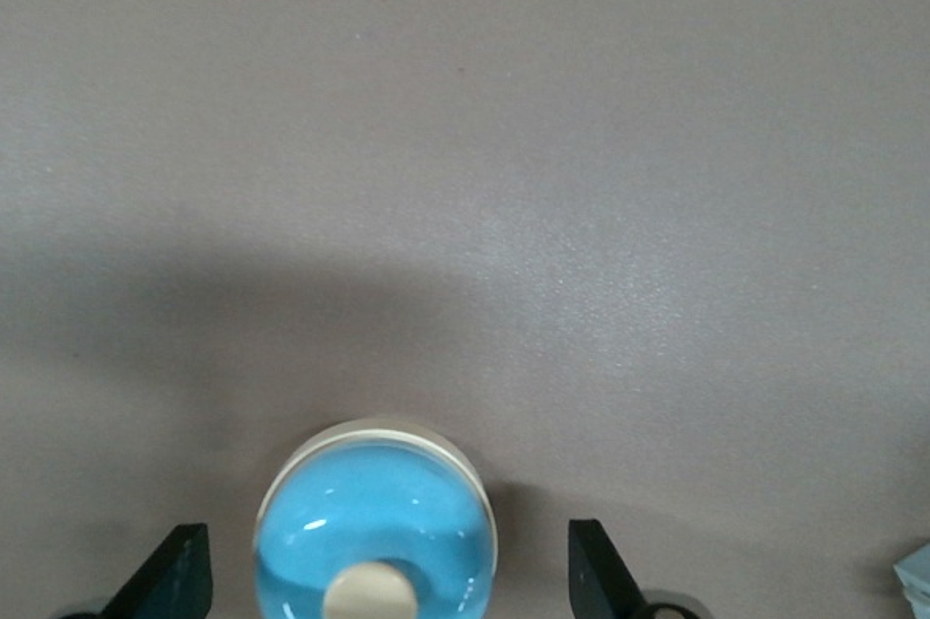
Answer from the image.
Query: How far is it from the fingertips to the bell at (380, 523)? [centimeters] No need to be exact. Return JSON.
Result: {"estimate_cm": 3}
